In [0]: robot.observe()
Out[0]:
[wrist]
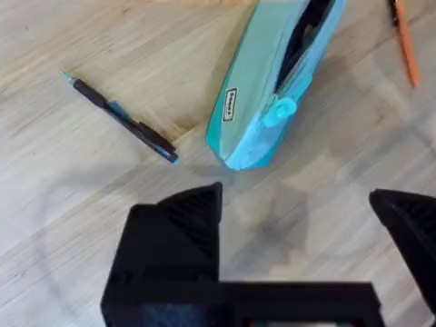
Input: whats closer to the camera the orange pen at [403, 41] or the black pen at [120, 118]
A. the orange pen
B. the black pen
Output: B.
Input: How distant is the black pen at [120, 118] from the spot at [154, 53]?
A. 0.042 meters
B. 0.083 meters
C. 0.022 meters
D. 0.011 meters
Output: B.
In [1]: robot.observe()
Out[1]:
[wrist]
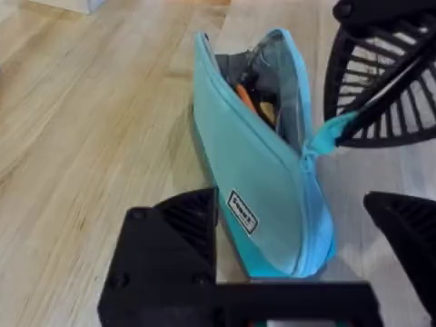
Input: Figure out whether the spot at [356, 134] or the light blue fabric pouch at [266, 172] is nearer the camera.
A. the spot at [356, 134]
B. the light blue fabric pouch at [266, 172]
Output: A.
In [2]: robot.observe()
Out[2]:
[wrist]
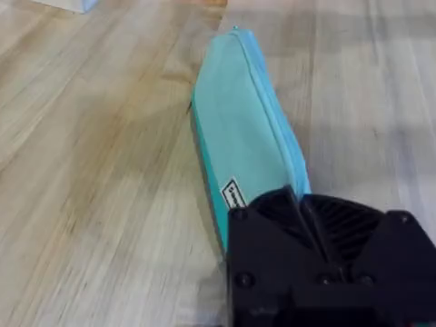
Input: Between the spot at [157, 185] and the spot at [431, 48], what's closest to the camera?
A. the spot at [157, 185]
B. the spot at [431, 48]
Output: A.
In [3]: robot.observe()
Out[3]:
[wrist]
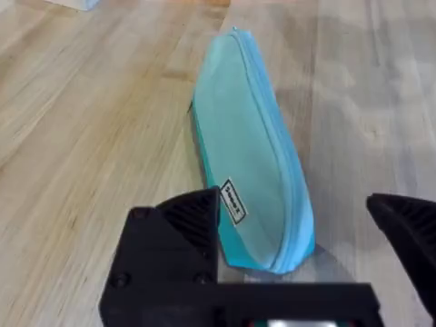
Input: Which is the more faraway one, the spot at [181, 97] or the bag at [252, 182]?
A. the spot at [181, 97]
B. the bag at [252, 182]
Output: A.
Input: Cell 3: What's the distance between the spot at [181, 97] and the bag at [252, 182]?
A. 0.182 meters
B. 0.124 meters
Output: A.
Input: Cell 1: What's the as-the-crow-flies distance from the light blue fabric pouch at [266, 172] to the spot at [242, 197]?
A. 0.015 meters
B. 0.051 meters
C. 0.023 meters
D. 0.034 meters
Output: D.
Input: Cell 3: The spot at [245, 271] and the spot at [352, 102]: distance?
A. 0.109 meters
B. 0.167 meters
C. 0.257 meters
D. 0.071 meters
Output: C.
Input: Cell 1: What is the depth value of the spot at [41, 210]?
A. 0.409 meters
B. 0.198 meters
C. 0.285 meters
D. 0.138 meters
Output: C.
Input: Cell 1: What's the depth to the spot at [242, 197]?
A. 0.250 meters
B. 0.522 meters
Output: A.
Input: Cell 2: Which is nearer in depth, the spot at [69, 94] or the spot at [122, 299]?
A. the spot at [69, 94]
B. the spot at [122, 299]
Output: B.
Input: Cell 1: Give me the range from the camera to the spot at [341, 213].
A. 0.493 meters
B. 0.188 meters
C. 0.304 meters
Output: C.
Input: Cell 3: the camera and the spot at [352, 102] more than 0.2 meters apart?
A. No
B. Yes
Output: B.
